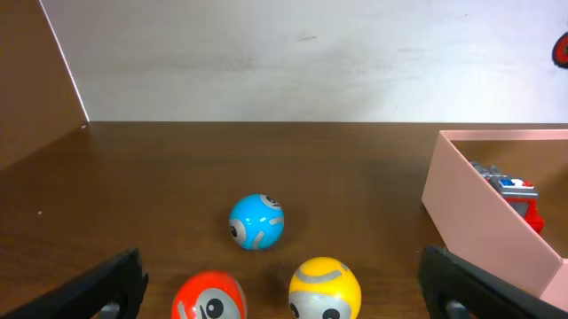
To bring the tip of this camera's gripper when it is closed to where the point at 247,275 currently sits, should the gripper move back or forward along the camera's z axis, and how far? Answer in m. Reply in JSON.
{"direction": "forward", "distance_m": 0.198}

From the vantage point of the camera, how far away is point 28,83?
0.547m

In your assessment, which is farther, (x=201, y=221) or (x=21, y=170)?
(x=21, y=170)

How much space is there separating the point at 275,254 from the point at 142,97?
1.691 feet

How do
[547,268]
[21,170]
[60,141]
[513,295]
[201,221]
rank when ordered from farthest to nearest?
[60,141] > [21,170] > [201,221] > [547,268] > [513,295]

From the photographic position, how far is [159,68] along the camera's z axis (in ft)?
1.996

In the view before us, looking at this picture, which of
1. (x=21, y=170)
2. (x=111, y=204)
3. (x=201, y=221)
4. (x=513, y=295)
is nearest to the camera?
(x=513, y=295)

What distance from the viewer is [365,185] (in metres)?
0.420

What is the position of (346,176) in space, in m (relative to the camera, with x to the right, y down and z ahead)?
(0.095, 0.025, 0.443)

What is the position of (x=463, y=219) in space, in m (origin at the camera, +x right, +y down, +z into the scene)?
(0.174, 0.057, 0.277)

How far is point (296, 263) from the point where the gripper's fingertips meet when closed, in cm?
22.2

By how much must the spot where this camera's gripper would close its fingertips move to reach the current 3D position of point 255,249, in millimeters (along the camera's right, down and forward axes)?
(-30, 61, 210)

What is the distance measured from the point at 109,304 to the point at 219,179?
37.6 cm

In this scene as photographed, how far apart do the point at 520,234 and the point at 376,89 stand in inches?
16.83

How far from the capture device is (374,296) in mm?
267

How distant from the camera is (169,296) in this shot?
0.903ft

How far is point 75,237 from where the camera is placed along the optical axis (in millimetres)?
350

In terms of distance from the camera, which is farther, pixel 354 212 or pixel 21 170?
pixel 21 170

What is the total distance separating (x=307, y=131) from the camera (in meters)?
0.586

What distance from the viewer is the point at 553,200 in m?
0.361

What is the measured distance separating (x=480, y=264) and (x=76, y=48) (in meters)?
0.783

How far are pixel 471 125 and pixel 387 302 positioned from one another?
0.479 metres

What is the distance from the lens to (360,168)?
0.459 metres

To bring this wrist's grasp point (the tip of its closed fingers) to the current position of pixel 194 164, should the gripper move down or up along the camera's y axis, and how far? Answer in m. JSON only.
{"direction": "up", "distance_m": 0.027}

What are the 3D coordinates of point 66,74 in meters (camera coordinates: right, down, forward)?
(-0.482, -0.189, 0.628)

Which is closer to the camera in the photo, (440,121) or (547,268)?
(547,268)

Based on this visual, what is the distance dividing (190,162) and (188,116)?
198mm
